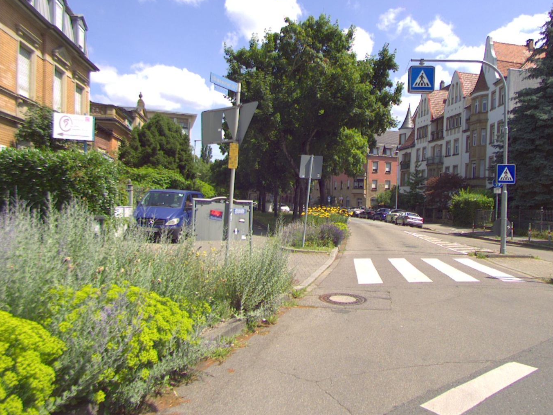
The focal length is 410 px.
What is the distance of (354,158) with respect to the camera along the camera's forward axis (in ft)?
97.8

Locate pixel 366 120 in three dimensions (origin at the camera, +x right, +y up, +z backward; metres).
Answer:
(4.60, 4.28, -20.47)

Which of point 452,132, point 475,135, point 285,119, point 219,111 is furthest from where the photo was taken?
point 452,132

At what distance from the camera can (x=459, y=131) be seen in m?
52.2

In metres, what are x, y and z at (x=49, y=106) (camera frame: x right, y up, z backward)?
(-8.17, 3.51, -15.00)

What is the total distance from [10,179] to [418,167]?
184 ft

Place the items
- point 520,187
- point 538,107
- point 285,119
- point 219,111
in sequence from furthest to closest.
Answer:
point 520,187 > point 538,107 > point 285,119 > point 219,111

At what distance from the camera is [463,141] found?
160ft

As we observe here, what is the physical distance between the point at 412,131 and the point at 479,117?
22.6m

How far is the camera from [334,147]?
23892 mm

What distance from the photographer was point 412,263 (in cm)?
1040

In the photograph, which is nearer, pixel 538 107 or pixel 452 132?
pixel 538 107

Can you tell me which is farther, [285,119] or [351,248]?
[285,119]

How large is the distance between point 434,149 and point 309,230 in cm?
4758

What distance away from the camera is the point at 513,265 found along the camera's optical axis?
10526 millimetres

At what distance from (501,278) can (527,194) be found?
2201 cm

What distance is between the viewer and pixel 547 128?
24222 mm

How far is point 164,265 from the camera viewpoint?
17.8 feet

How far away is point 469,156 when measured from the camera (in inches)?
1876

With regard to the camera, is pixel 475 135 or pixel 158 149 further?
pixel 475 135

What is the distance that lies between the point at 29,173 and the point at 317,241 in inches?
359

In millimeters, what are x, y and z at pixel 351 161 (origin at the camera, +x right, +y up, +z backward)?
(5149, 2965, -27214)

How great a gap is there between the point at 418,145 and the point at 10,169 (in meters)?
56.6
